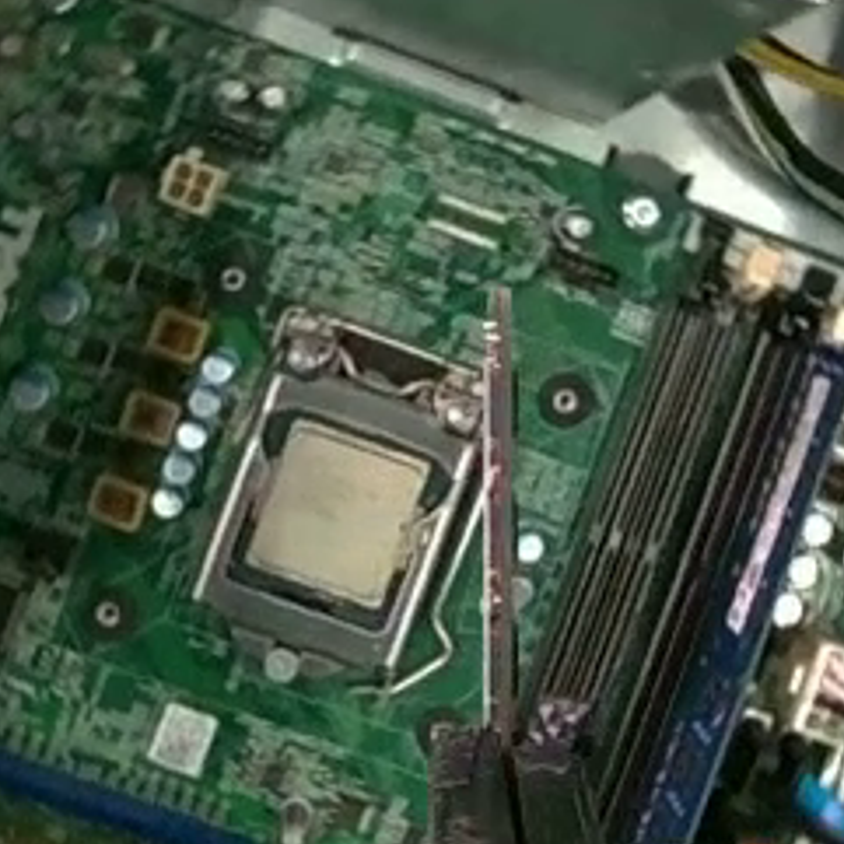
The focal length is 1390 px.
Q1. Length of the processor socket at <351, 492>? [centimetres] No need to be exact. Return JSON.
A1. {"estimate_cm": 7}

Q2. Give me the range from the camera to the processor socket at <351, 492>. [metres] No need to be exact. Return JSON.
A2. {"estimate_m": 0.29}

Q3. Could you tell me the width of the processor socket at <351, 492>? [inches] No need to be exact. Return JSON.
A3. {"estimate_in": 2}

